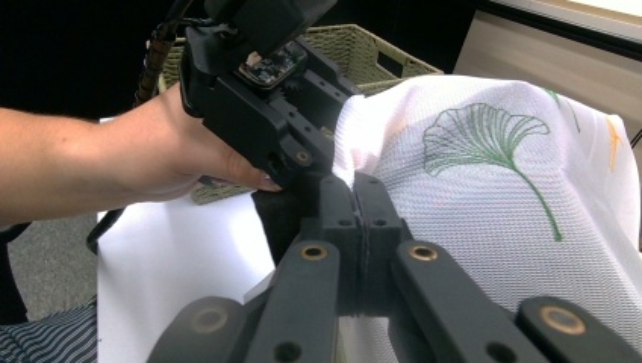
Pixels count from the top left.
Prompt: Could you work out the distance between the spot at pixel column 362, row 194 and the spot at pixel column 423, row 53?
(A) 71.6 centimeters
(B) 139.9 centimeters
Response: B

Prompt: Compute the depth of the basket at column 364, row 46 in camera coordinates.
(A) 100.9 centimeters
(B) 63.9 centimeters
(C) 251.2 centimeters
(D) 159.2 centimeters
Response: B

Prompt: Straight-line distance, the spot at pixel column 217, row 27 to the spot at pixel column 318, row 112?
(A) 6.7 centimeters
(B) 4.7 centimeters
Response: A

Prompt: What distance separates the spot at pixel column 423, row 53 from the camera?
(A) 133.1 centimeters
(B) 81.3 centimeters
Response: A

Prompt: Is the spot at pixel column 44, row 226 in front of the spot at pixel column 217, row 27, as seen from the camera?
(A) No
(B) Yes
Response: A

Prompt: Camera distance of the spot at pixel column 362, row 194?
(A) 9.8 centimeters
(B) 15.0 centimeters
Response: A

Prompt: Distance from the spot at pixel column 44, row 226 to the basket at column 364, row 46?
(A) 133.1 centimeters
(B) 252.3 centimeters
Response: A

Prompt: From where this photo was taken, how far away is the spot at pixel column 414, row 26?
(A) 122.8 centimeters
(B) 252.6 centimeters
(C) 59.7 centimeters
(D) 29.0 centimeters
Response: A

